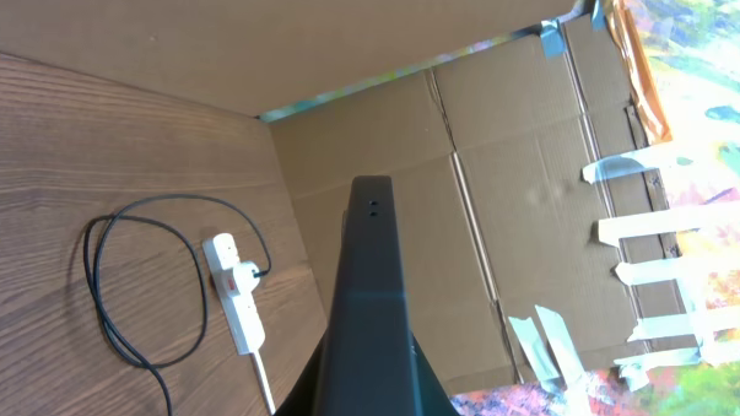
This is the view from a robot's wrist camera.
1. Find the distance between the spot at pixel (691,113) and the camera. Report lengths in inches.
That's 34 in.
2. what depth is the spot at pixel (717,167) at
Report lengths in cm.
86 cm or so.
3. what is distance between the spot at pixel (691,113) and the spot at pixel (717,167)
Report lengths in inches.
It comes to 5 in.
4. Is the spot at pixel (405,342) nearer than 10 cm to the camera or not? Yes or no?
yes
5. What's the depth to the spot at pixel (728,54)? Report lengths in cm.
84 cm.
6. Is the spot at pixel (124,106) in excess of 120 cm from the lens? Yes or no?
no
